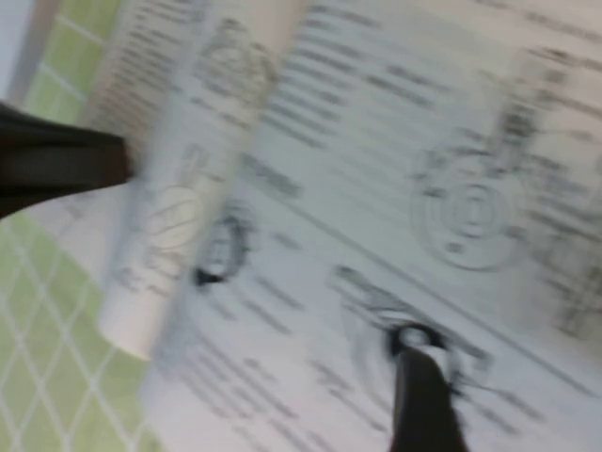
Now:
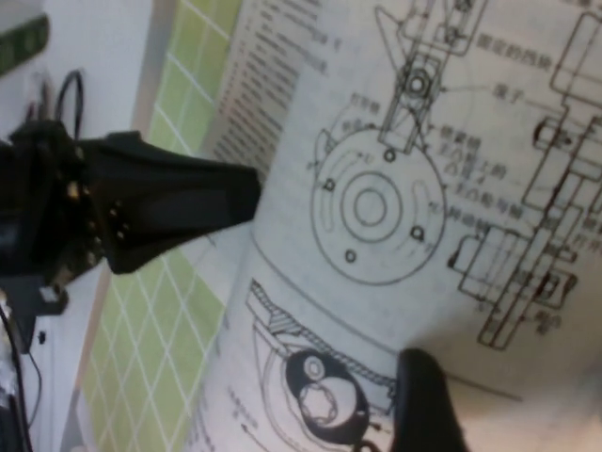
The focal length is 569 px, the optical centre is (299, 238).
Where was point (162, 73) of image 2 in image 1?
[32, 82]
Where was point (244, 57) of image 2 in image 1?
[117, 53]
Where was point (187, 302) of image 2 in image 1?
[46, 289]
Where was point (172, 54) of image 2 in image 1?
[45, 63]
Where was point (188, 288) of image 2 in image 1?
[48, 275]
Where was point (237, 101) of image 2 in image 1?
[109, 90]
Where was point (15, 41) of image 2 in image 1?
out of view
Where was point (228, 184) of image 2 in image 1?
[98, 149]
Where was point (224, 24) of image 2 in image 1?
[99, 33]
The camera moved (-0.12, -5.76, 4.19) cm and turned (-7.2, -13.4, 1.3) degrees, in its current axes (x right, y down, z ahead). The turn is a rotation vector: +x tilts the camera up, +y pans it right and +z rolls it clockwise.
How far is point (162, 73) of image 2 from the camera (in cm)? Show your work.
In image 1: (32, 82)
Lens distortion: small
Corrected for the turn = (32, 82) rotated by (7.2, 13.4, -1.3) degrees = (170, 22)
Shift in y = 22 - 73 = -51 px
Pixels from centre = 22 - 238 = -216 px
Depth = (focal length * move down - pixels from centre * move ahead) / shift = (569 * (-5.76) - (-216) * 4.19) / (-51) = (-3277.44 - (-905.04)) / (-51) = -2372.4 / (-51) = 46.5 cm
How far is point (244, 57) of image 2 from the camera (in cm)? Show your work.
In image 1: (117, 53)
Lens distortion: small
Corrected for the turn = (117, 53) rotated by (7.2, 13.4, -1.3) degrees = (246, -16)
Shift in y = -16 - 57 = -73 px
Pixels from centre = -16 - 238 = -254 px
Depth = (focal length * move down - pixels from centre * move ahead) / shift = (569 * (-5.76) - (-254) * 4.19) / (-73) = (-3277.44 - (-1064.26)) / (-73) = -2213.18 / (-73) = 30.3 cm
